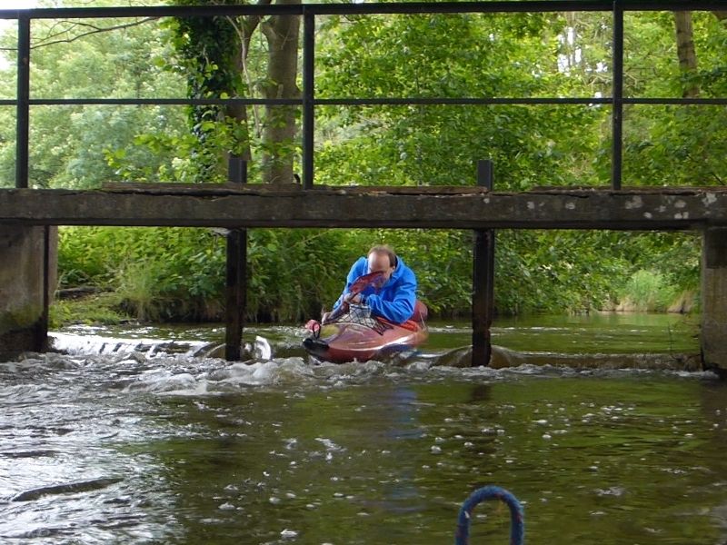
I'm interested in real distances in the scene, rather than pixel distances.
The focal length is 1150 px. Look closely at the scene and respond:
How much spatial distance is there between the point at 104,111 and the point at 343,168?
15.6m

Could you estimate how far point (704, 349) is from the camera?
34.6 feet

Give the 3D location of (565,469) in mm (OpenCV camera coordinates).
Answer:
(1066, 1037, 6051)

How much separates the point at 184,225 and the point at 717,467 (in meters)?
6.24

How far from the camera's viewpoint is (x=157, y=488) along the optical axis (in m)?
5.48

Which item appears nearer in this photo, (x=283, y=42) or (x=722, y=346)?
(x=722, y=346)

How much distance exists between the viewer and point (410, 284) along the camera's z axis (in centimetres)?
1270

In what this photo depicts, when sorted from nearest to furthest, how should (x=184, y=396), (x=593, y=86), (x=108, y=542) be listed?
(x=108, y=542), (x=184, y=396), (x=593, y=86)

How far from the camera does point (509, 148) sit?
20.0 m

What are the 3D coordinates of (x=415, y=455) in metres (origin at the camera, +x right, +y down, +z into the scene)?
(0.29, 1.02, 6.41)

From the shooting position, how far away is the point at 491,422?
25.3 feet

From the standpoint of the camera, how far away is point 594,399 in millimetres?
9094

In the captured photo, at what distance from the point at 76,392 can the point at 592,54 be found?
93.1ft

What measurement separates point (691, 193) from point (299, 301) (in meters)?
9.80

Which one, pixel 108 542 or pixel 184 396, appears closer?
pixel 108 542

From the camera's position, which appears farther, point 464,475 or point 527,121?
point 527,121

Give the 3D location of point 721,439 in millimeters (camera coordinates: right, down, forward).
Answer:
(2181, 1017, 7000)

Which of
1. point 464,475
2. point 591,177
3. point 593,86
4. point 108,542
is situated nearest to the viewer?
point 108,542

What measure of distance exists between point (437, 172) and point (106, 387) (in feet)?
36.9

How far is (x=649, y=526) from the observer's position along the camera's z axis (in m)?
4.85

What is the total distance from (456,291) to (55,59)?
22.9 meters

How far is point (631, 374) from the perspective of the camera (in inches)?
439

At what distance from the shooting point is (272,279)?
18641 millimetres
